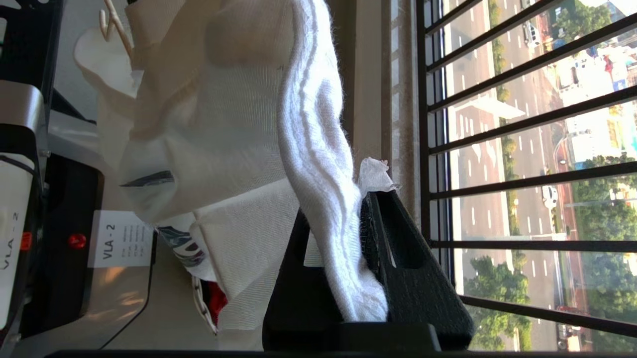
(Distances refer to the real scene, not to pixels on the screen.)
Judging from the image, how far is the spot at pixel x=456, y=116 from the spot at pixel x=20, y=236? Round it. -> Around 90 cm.
If I'm looking through this camera, how far away is the spot at pixel x=620, y=272? Round it. -> About 55 cm from the camera.
How far is the spot at pixel x=456, y=116 from me, looking through this camera? Round it. -> Depth: 87 cm.
Camera-to-spot at pixel x=530, y=209 range? Round it. -> Roughly 71 cm from the viewpoint.
